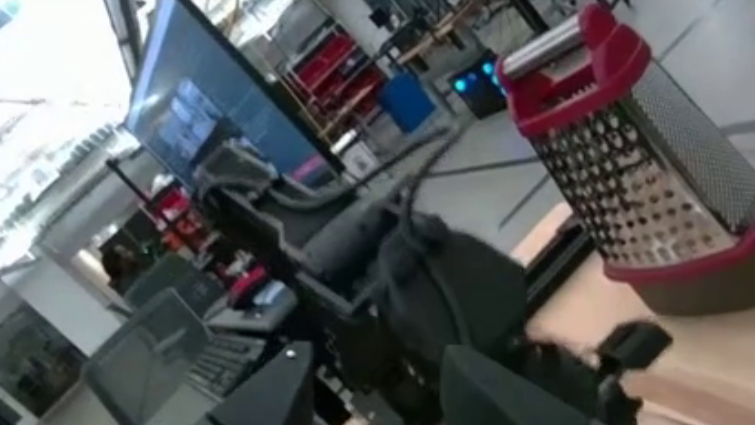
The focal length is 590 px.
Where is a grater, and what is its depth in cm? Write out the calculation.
Location: (673, 201)
Endpoints: (565, 23), (740, 309)
Size in pixels = sqrt((740 - 565)**2 + (309 - 23)**2) = 335 px
Actual size ~ 31.0 cm
Distance = focal length * actual size / size in pixels = 590 * 31.0 / 335 = 54.6 cm
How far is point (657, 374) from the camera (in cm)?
56.2
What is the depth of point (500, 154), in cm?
452.2
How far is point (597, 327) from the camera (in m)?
0.680
